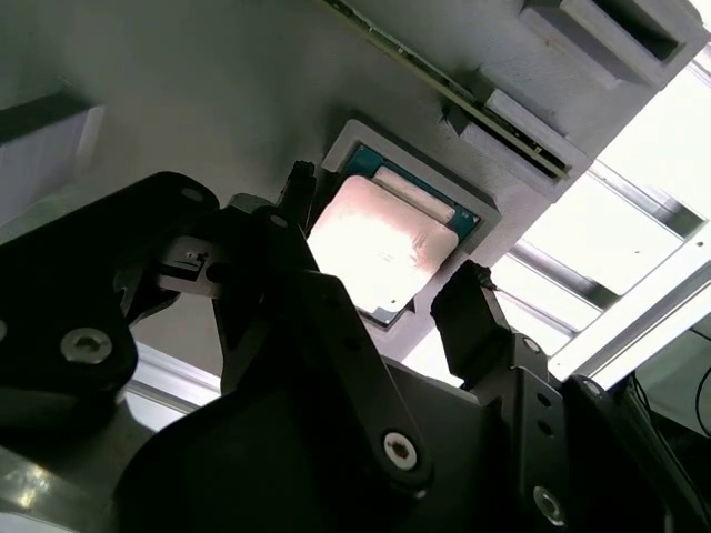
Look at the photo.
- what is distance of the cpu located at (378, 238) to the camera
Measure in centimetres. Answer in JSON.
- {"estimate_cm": 14.4}
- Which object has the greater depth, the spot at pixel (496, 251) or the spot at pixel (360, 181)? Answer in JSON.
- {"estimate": "spot at pixel (496, 251)"}
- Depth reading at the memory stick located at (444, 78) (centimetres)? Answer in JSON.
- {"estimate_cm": 11.7}
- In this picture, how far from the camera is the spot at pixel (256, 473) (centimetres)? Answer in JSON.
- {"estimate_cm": 5.8}
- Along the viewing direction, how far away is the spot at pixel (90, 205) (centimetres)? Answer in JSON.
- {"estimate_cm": 8.7}
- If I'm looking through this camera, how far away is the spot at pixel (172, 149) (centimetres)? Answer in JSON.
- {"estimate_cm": 14.5}
